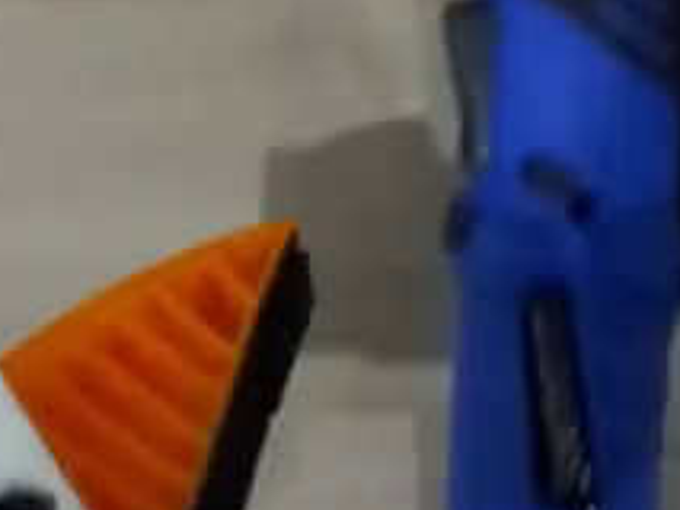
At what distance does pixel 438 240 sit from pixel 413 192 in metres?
0.013

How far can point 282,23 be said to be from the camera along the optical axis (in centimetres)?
27.4

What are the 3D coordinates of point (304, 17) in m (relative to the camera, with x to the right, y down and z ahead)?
(-0.008, -0.055, 0.273)

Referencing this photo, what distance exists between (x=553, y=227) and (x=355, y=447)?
84 millimetres

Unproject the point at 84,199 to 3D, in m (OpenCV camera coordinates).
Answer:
(-0.058, -0.013, 0.288)

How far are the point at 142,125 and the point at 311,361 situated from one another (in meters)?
0.068

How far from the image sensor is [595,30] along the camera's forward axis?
0.751ft

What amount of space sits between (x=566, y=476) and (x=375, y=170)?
8.6cm

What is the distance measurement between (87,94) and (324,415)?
0.307 ft

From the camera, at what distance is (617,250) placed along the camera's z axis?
0.233m

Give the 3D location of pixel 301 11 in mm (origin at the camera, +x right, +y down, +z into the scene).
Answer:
(-8, -56, 273)

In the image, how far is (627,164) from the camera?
23.1 cm

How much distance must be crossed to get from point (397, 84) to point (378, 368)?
2.68 inches

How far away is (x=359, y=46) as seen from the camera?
0.272 m

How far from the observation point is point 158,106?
11.09 inches

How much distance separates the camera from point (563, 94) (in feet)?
0.764

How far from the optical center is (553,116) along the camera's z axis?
234 mm

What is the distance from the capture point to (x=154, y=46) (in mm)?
279

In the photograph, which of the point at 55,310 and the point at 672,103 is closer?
the point at 672,103
